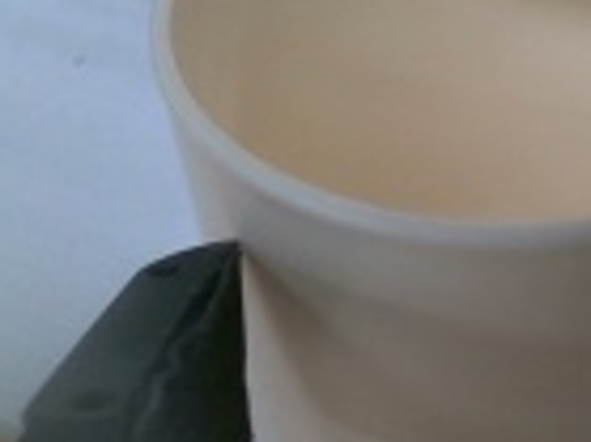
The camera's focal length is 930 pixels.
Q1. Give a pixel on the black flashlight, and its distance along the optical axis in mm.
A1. I don't see any black flashlight in this image.

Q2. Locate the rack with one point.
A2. I don't see a rack.

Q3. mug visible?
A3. yes

